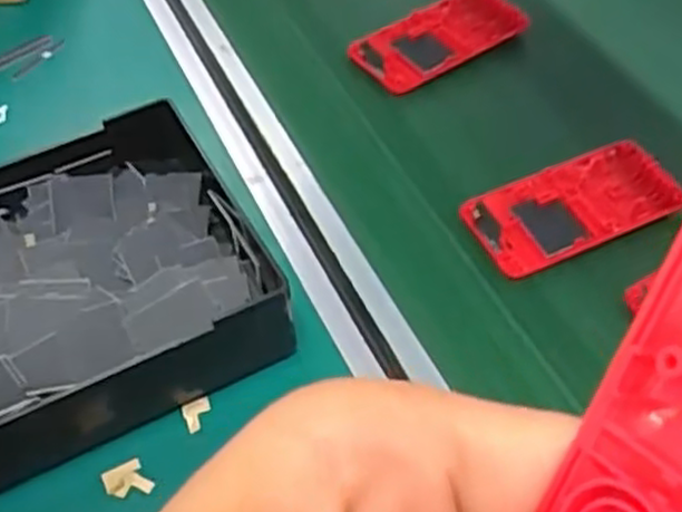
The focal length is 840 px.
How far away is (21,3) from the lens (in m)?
0.651

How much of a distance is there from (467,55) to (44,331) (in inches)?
13.91

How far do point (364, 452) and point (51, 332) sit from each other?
1.007 ft

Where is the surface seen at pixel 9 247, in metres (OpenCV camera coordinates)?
(-0.162, -0.004, 0.414)

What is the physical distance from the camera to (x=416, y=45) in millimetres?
599

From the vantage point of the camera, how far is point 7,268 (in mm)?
406

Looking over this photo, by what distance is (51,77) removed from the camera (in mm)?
588

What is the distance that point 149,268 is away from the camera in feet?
1.343

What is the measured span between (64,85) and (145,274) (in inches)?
9.11

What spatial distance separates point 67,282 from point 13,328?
3.2 cm

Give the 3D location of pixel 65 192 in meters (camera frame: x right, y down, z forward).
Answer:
(-0.141, -0.032, 0.433)

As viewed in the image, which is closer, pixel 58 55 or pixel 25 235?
pixel 25 235

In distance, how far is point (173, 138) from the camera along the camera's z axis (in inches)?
19.17

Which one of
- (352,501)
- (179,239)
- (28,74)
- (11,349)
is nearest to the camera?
(352,501)

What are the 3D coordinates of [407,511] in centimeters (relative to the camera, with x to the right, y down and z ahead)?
(0.9, 3.4, 11.0)

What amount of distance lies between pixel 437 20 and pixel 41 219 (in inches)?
13.00

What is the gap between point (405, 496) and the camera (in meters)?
0.110

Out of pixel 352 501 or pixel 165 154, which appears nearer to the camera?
pixel 352 501

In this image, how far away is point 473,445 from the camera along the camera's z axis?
0.366 ft

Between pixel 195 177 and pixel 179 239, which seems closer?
pixel 179 239

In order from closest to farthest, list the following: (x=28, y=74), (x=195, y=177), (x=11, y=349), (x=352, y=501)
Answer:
(x=352, y=501)
(x=11, y=349)
(x=195, y=177)
(x=28, y=74)

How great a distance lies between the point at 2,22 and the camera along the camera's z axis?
0.650m

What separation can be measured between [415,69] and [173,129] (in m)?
0.182
